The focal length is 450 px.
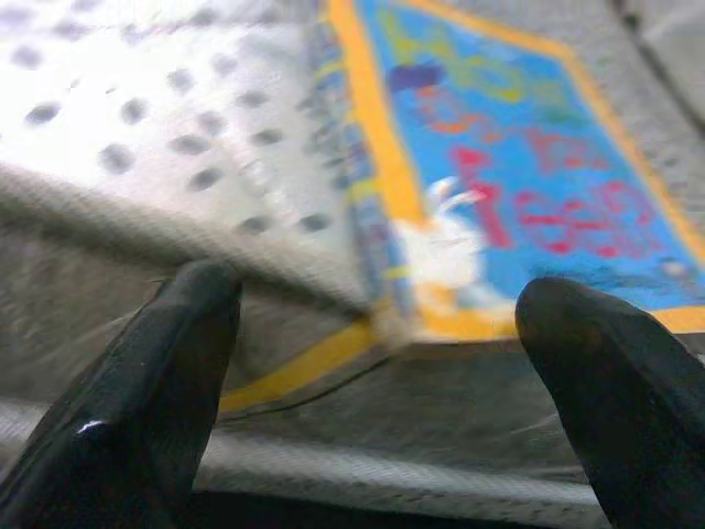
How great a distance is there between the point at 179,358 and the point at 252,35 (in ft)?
0.416

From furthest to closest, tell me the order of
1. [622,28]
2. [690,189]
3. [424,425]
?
1. [622,28]
2. [690,189]
3. [424,425]

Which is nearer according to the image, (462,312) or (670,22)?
(462,312)

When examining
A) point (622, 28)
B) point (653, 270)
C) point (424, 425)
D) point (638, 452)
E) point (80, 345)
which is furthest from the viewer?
point (622, 28)

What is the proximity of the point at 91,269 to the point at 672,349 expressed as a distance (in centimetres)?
10.7

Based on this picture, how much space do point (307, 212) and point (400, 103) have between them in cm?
5.7

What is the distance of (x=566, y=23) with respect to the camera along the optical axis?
11.87 inches

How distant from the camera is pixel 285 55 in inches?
6.03

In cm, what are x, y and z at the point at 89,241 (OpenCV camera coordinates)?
(-5.7, -0.5, 9.5)

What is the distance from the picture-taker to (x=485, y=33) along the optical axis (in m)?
0.214

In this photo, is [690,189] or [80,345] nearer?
[80,345]

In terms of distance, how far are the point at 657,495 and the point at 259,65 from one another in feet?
0.483

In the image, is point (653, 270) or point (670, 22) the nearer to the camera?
point (653, 270)

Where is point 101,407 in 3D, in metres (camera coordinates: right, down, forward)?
(-0.032, 0.018, 0.056)

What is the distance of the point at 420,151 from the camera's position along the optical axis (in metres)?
0.139

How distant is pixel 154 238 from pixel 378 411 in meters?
0.074

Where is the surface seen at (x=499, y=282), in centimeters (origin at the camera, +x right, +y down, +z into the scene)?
(3.8, 0.5, 12.0)

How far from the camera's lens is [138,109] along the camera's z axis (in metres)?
0.117

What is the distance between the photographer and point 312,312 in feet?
0.348

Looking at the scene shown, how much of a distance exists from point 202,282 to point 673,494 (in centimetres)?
7.9

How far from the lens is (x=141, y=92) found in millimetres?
121

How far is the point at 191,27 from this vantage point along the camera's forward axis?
0.469ft

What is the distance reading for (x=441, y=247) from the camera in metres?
0.119
